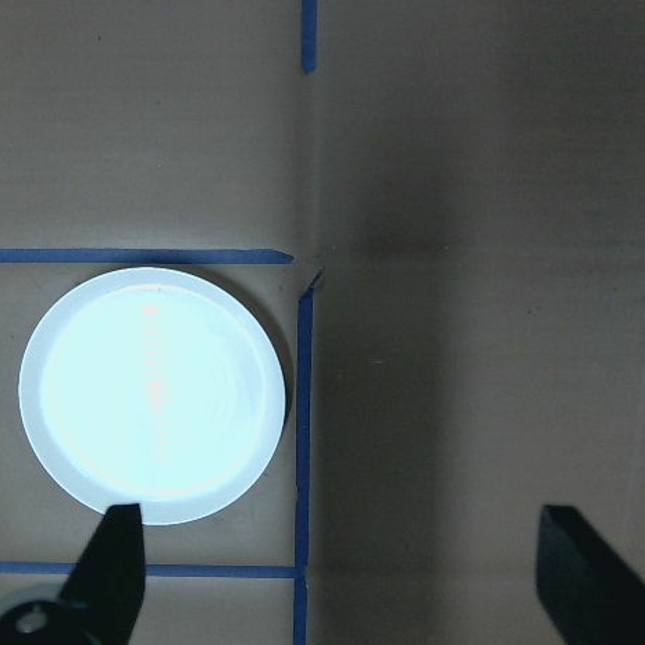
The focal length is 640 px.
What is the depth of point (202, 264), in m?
0.439
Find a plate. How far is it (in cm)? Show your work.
Pixel: (153, 387)
Edge pixels: (22, 361), (282, 428)
Apparent size = √((282 - 22)² + (428 - 361)²) = 268 px
True size ≈ 18.5 cm
Distance = focal length × true size / apparent size = 640 × 18.5 / 268 = 44.2 cm
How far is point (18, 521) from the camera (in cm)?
47.8
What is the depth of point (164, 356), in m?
0.447
